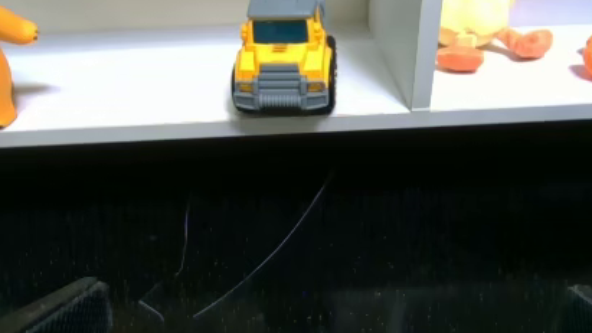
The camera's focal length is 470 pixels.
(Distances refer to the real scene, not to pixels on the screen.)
What is the Euclidean distance between pixel (x=509, y=71) and pixel (x=442, y=111)? Roughly is fine. Write numbers in words.
Eight centimetres
Tell me how far into the scene pixel (x=321, y=2) sits, measured from the camera. Roughly is fine. Write numbers in words.
Thirty-one centimetres
In terms of distance from the camera, by what margin does pixel (x=23, y=65) exceed pixel (x=442, y=111)? Roughly is fine. Write numbers in words.
Nine centimetres
Estimate the camera's range to pixel (x=228, y=147). Roughly is fine. Write numbers in words.
Forty-six centimetres
Is pixel (x=28, y=268) located more distant from the camera compared to pixel (x=124, y=52)?
No
How far away does pixel (x=509, y=71) sit from the point where this was shot? Roughly is fine. Write numbers in words.
Thirty-four centimetres
